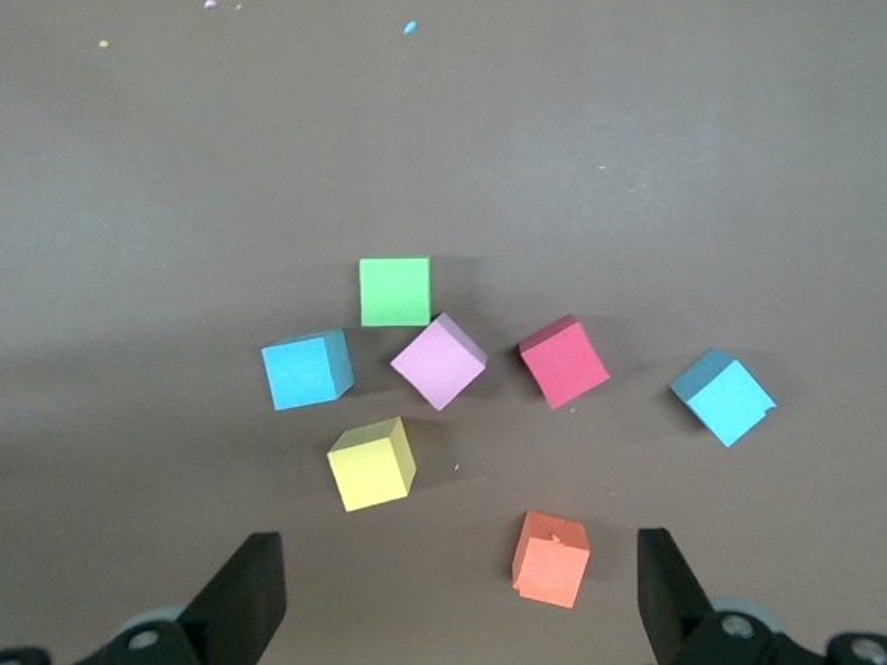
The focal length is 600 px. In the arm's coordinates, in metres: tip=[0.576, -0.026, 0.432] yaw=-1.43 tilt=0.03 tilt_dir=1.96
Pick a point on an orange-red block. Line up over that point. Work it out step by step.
Orange-red block: pixel (551, 553)
Spot straight below the gripper: (501, 324)
Gap right in the image ≈ 0.046 m
Gap up in the image ≈ -0.212 m
Image right, in the arm's axes = (cos(yaw), sin(yaw)) = (cos(-1.43), sin(-1.43)) = (0.140, -0.990)
Image up, in the arm's axes = (-sin(yaw), cos(yaw)) = (0.990, 0.140)
Move = gap right × image right + gap up × image up = 0.046 × (0.140, -0.990) + (-0.212) × (0.990, 0.140) = (-0.203, -0.075) m
Goal = tip + move = (0.576, -0.026) + (-0.203, -0.075) = (0.373, -0.101) m
Length of the move = √((-0.203)² + (-0.075)²) = 0.216 m
Lined up already (within 0.02 m)? 0.216 ≥ 0.02, so no
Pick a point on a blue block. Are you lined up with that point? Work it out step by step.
Blue block: pixel (308, 369)
Spot straight below the gripper: (501, 324)
Gap right in the image ≈ -0.171 m
Gap up in the image ≈ -0.030 m
Image right, in the arm's axes = (cos(yaw), sin(yaw)) = (cos(-1.43), sin(-1.43)) = (0.140, -0.990)
Image up, in the arm's axes = (-sin(yaw), cos(yaw)) = (0.990, 0.140)
Move = gap right × image right + gap up × image up = -0.171 × (0.140, -0.990) + (-0.030) × (0.990, 0.140) = (-0.054, 0.165) m
Goal = tip + move = (0.576, -0.026) + (-0.054, 0.165) = (0.522, 0.139) m
Length of the move = √((-0.054)² + 0.165²) = 0.174 m
Lined up (within 0.02 m)? 0.174 ≥ 0.02, so no
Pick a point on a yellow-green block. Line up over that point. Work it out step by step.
Yellow-green block: pixel (371, 460)
Spot straight below the gripper: (501, 324)
Gap right in the image ≈ -0.118 m
Gap up in the image ≈ -0.116 m
Image right, in the arm's axes = (cos(yaw), sin(yaw)) = (cos(-1.43), sin(-1.43)) = (0.140, -0.990)
Image up, in the arm's axes = (-sin(yaw), cos(yaw)) = (0.990, 0.140)
Move = gap right × image right + gap up × image up = -0.118 × (0.140, -0.990) + (-0.116) × (0.990, 0.140) = (-0.131, 0.101) m
Goal = tip + move = (0.576, -0.026) + (-0.131, 0.101) = (0.445, 0.075) m
Length of the move = √((-0.131)² + 0.101²) = 0.165 m
Lined up already (within 0.02 m)? 0.165 ≥ 0.02, so no
